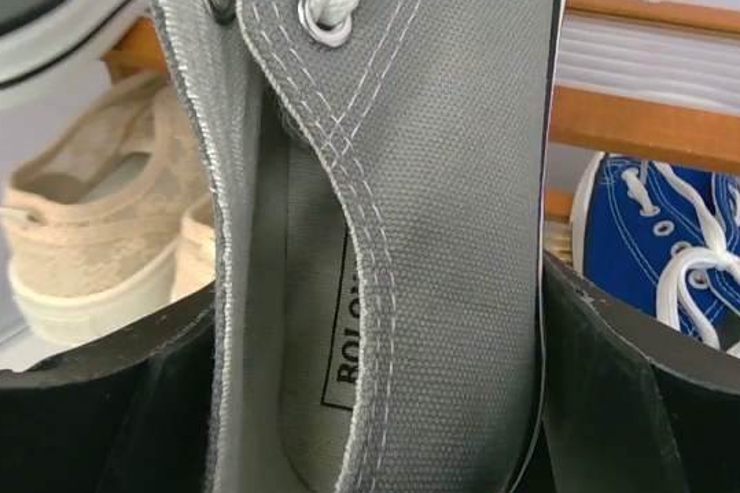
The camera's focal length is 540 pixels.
If a pointer landed on the blue sneaker @ <658, 230> when it was meant for the grey sneaker @ <56, 10>, which direction would correct it, right or left?
A. right
B. left
Answer: B.
If this photo were rotated 90 degrees counterclockwise, would the grey sneaker @ <56, 10> be below or above the blue sneaker @ <658, 230>?
A. below
B. above
Answer: A.
